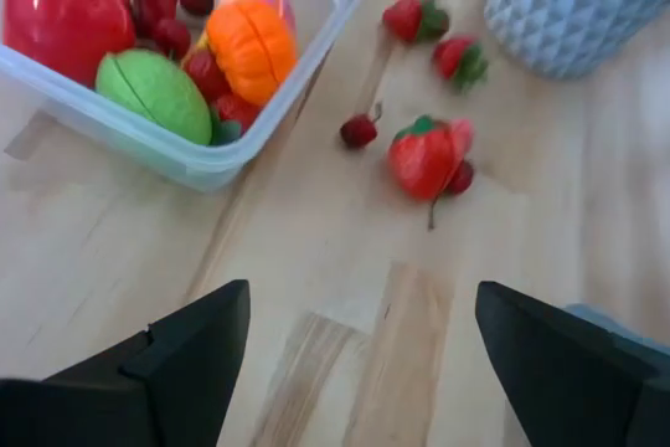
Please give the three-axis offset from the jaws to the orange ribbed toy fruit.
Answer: 51 millimetres left; 78 millimetres up; 125 millimetres forward.
